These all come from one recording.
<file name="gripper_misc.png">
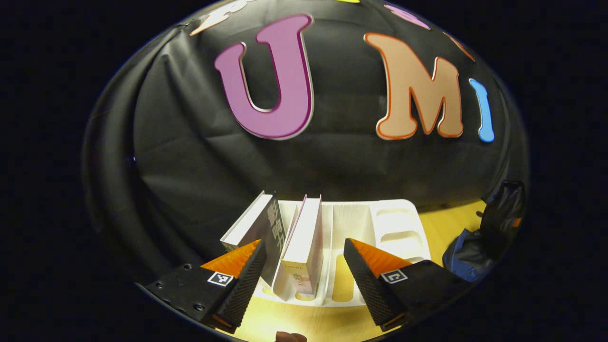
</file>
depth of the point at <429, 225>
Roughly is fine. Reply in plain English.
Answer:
Approximately 0.38 m.
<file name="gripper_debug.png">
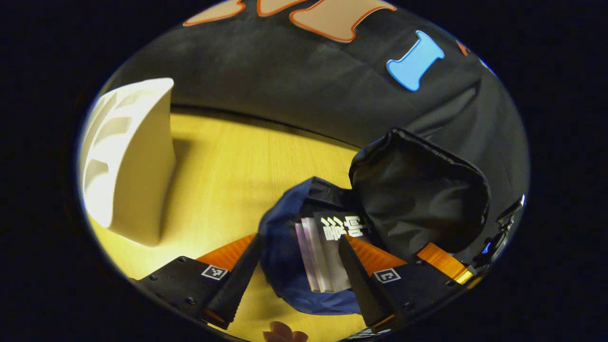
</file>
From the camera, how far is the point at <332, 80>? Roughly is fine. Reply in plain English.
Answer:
Depth: 0.28 m.
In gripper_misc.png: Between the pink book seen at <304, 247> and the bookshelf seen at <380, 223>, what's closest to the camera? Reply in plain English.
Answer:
The pink book.
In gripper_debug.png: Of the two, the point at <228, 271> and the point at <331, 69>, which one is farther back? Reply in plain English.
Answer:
The point at <331, 69> lies farther out.
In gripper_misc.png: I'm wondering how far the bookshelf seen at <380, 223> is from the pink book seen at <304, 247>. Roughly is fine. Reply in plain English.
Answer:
Somewhere around 0.17 m.
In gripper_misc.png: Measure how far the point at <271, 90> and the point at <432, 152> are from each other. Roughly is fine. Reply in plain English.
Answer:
0.45 m
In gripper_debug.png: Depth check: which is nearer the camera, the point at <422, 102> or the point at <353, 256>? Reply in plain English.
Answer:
I'd say the point at <353, 256>.
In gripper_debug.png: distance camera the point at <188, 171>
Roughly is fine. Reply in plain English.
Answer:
About 0.24 m.
